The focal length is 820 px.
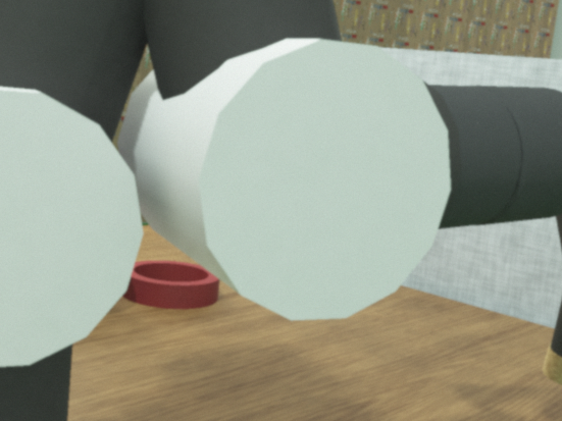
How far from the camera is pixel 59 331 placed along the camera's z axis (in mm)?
294

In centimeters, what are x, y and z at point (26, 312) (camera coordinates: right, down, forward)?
(-9.0, 3.6, 28.8)

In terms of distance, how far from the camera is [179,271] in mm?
863

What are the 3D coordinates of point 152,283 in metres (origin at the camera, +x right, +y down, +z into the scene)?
(-0.123, 0.070, 0.776)

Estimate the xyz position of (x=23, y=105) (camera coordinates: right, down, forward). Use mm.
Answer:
(-87, -35, 274)

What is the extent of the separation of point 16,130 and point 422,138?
14.2 centimetres

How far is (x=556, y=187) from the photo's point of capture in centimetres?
38.8

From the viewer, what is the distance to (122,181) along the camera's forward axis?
0.29 metres

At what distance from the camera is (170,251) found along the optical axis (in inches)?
40.44

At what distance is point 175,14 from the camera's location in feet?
0.97

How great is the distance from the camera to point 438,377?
67.0 cm

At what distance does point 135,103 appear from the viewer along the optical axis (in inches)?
13.66

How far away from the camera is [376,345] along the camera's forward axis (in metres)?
0.74
